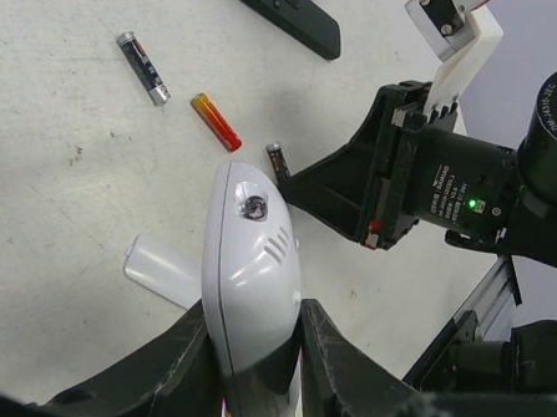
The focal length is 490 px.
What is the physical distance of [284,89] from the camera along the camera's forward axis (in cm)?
40.7

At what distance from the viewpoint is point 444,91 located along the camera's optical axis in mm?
285

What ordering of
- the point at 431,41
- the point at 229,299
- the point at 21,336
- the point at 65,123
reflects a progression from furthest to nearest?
the point at 431,41 > the point at 65,123 > the point at 21,336 > the point at 229,299

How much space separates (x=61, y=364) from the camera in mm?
226

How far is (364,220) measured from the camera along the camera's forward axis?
0.31 meters

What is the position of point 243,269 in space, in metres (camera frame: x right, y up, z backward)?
(-0.007, -0.012, -0.098)

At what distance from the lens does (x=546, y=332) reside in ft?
1.54

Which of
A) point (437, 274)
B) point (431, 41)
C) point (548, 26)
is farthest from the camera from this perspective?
point (548, 26)

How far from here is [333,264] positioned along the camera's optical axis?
413 millimetres

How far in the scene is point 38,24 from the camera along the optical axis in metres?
0.25

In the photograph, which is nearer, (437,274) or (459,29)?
(459,29)

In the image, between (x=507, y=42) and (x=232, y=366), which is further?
(x=507, y=42)

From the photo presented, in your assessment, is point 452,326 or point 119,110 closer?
point 119,110

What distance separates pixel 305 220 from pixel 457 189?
0.465 feet

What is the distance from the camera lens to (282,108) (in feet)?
1.31

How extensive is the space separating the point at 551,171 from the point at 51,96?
241 mm

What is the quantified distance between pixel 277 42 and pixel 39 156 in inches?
9.21

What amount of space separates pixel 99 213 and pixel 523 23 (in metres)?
0.67

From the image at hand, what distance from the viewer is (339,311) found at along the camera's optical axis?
1.335 feet

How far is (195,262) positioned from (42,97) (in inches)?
4.80

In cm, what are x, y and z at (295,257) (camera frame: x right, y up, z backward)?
(0.4, -1.1, -11.2)

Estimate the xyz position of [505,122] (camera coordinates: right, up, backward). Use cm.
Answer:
(33.7, 12.7, -73.7)

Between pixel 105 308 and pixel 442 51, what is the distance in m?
0.23
